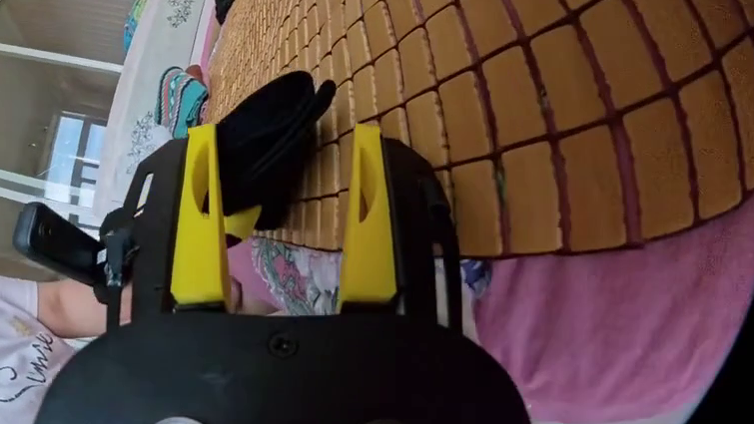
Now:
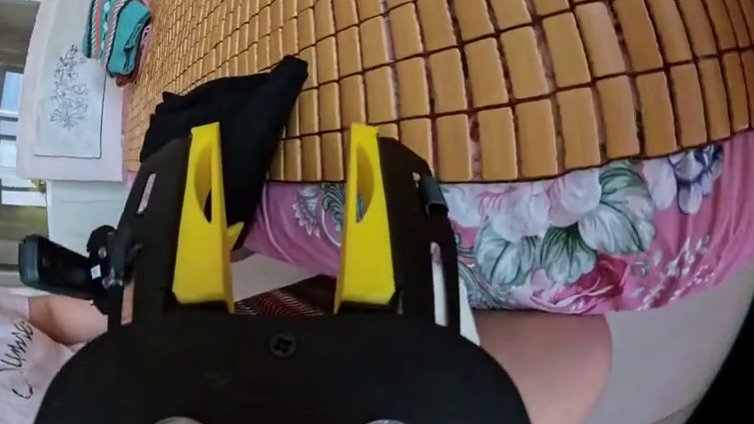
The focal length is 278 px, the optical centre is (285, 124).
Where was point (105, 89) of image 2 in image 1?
hidden
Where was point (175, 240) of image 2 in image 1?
on the gripper
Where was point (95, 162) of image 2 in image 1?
hidden
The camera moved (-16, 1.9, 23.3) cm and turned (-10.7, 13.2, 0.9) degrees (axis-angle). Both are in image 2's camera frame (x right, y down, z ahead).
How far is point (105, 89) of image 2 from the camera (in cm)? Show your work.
Same point in image 1: hidden, so can't triangulate
Estimated depth ≈ 113.9 cm
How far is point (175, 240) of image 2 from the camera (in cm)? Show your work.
Same point in image 1: it moves with the camera, so can't triangulate
Estimated depth ≈ 6.9 cm
